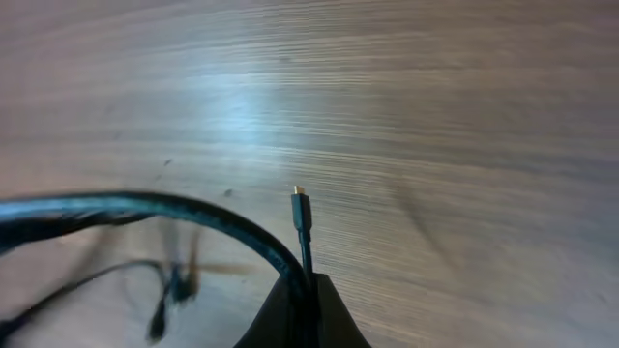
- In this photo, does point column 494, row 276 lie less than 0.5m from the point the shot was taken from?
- yes
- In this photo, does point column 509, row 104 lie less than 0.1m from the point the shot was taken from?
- no
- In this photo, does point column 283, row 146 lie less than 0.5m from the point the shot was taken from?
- yes
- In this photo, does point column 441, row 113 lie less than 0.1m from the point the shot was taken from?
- no
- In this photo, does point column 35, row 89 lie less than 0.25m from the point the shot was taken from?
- no
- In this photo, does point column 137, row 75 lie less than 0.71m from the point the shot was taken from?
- yes
